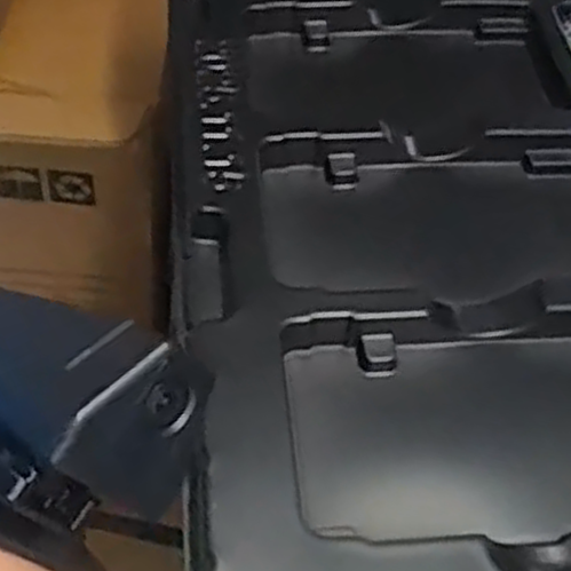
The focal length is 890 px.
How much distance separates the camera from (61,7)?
0.892m

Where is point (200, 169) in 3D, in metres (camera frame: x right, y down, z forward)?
(-0.031, -0.043, 0.328)

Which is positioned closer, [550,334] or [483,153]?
[550,334]

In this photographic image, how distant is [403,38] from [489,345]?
171 millimetres

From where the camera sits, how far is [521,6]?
396 millimetres

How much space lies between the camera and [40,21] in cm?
88.3

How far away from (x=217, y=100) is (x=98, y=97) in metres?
0.517

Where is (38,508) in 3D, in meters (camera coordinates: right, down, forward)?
(-0.046, 0.041, 0.169)

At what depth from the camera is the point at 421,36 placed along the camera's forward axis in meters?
0.408

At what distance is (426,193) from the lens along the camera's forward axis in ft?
1.187

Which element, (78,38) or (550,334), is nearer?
(550,334)

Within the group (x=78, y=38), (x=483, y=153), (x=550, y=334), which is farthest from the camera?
(x=78, y=38)

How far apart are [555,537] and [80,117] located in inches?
25.70

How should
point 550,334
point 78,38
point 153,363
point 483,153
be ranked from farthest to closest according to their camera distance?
point 78,38 → point 483,153 → point 550,334 → point 153,363

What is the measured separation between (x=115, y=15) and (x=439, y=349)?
27.11 inches

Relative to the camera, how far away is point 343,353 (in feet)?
0.989

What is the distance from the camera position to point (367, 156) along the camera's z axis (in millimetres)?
348

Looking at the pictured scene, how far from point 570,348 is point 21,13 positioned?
772 mm

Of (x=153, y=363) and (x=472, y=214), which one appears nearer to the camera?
(x=153, y=363)

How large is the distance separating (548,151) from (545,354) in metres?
0.093

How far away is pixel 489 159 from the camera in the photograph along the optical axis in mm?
357

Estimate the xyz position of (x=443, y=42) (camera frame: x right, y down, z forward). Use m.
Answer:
(0.074, -0.114, 0.411)

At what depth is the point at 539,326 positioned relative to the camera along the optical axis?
305 millimetres
